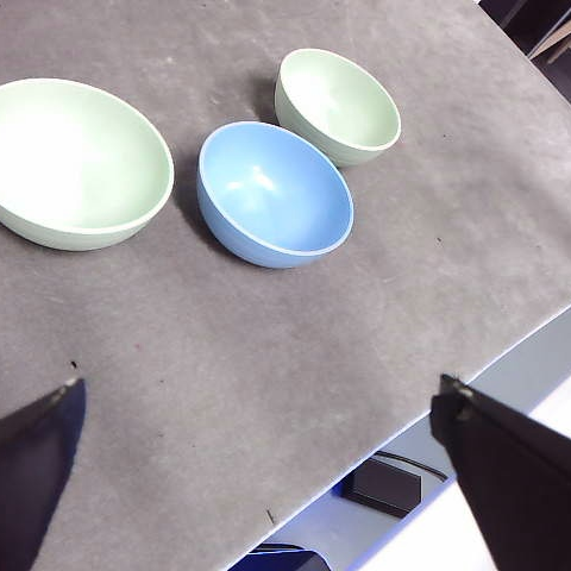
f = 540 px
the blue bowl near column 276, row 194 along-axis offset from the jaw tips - 14.8 in.
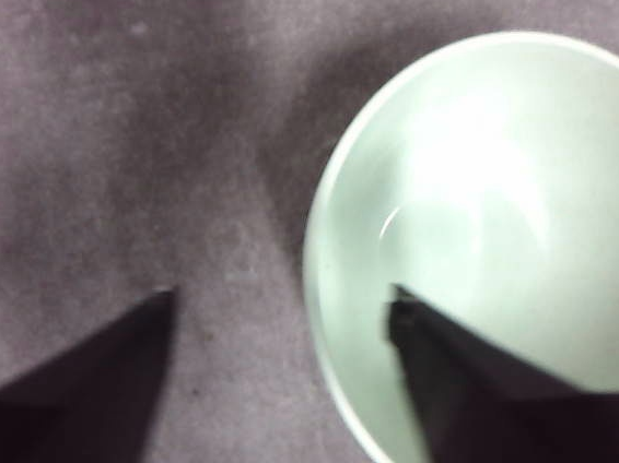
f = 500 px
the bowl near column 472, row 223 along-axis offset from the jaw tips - 2.5 in.
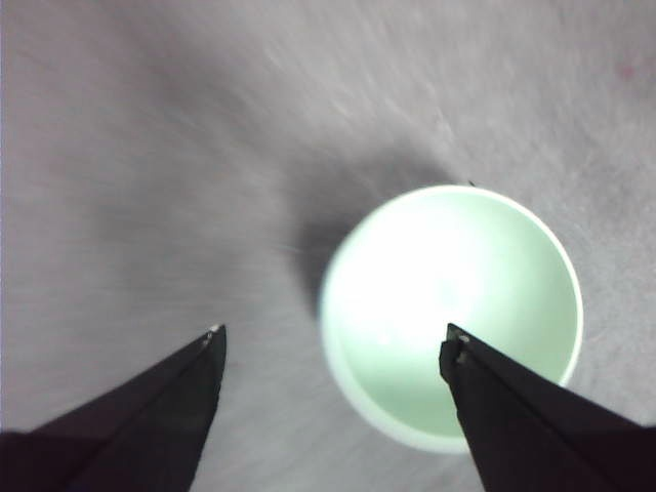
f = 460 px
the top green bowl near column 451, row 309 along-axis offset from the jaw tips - 7.1 in.
